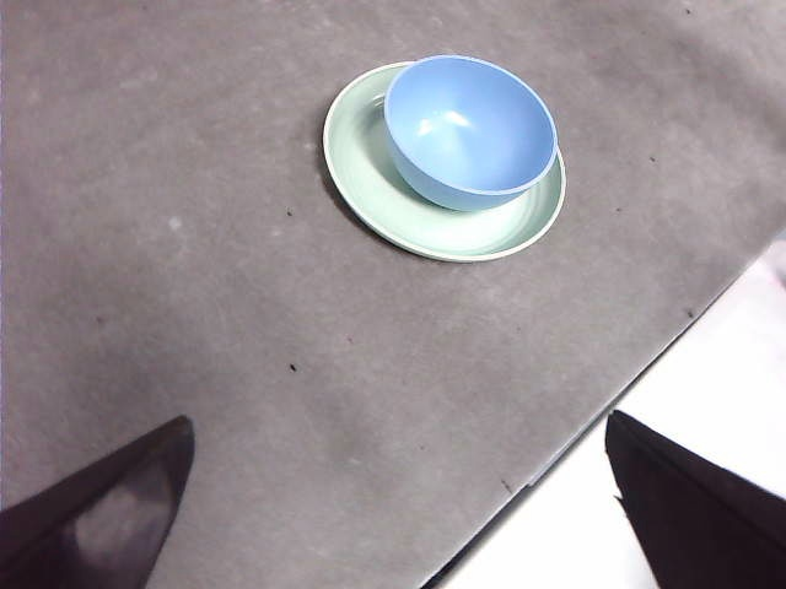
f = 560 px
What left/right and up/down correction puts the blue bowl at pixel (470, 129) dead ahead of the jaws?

right by 2.3 in and up by 1.4 in

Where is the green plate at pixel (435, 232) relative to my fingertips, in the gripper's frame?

right by 1.0 in, down by 1.4 in and forward by 12.5 in

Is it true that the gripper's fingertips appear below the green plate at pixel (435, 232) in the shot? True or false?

true

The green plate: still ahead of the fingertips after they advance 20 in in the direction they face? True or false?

false

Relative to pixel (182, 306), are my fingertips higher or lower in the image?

lower

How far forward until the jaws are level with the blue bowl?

15.5 in

